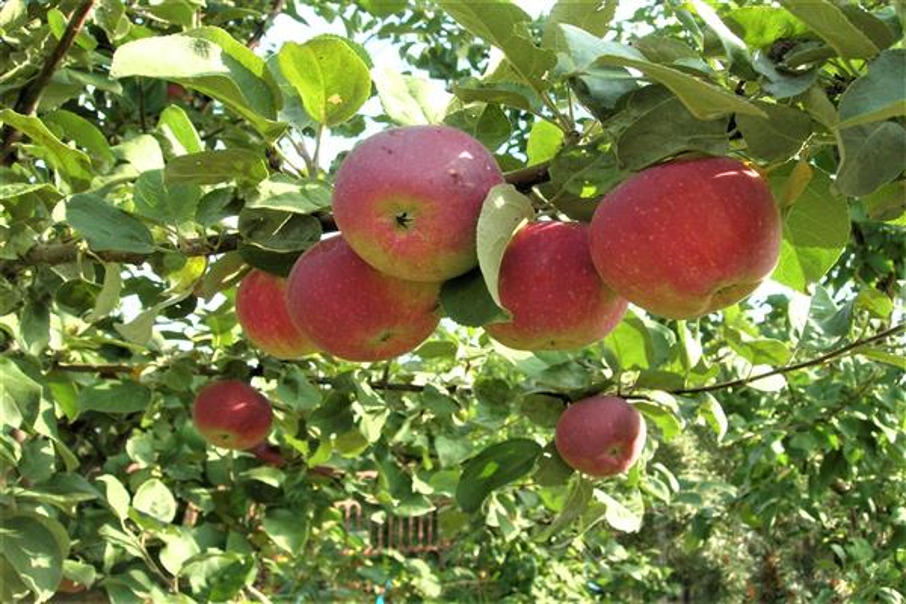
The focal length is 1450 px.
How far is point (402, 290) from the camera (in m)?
0.65
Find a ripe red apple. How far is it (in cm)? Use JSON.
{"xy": [687, 236], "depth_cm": 59.7}
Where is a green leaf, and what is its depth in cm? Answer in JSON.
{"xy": [207, 71], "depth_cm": 63.3}
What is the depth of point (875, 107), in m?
0.52
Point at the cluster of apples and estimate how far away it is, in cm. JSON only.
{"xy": [541, 266], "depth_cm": 62.6}
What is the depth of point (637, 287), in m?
0.60
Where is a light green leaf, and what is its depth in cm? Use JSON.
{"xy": [687, 89], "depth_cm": 54.1}
